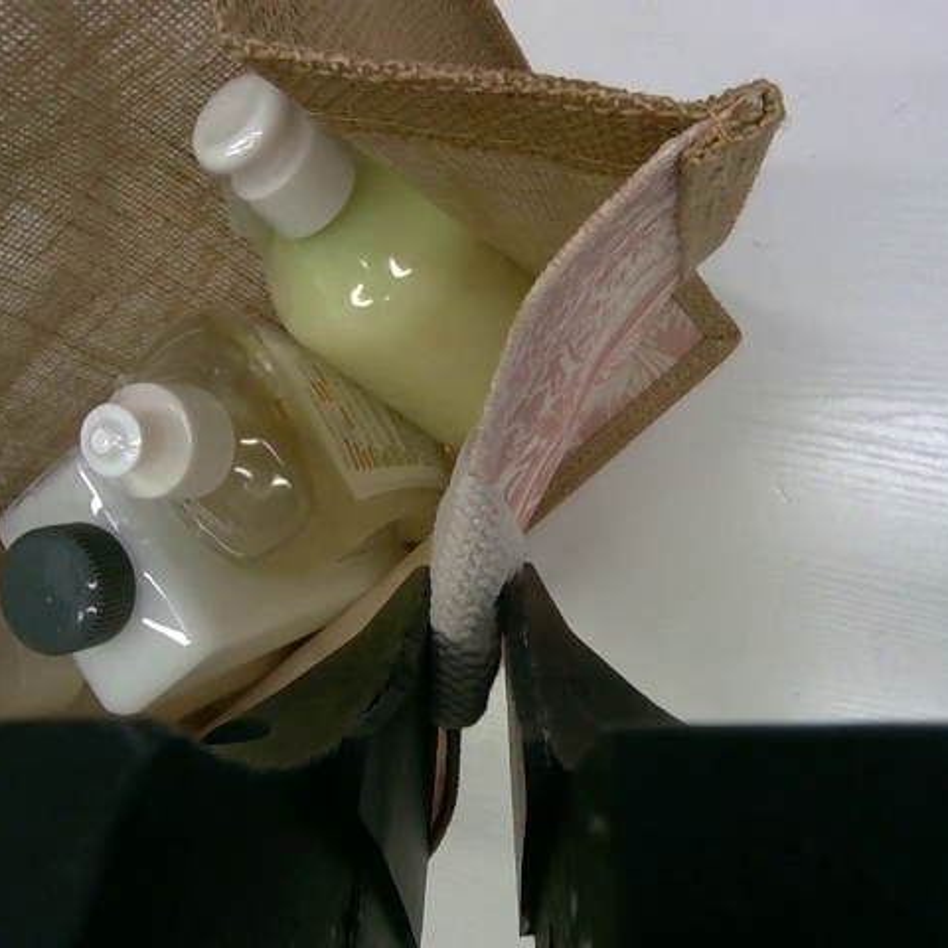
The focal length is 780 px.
The bag @ (50, 226) lies to the gripper's left.
The distance from the fingertips to the white cap @ (255, 139) is 5.0 inches.
In the pointing direction, the distance still to close between the jaws and the bag @ (50, 226) is 4.9 inches.
The pale yellow-green bottle @ (378, 281) is positioned to the gripper's left.
